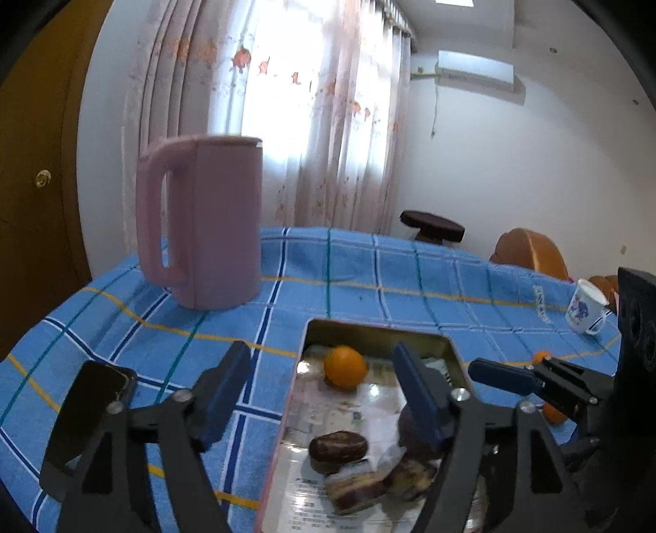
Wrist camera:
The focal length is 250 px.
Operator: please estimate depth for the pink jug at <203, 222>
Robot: It's roughly 25.4 cm from the lens.
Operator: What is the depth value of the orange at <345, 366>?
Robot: About 20.4 cm from the camera.
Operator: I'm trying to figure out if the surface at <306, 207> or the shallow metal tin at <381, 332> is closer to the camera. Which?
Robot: The shallow metal tin at <381, 332>, by the look of it.
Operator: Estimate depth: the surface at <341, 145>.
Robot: Roughly 141.8 cm from the viewpoint.
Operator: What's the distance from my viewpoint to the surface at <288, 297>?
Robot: It's 34.7 cm away.
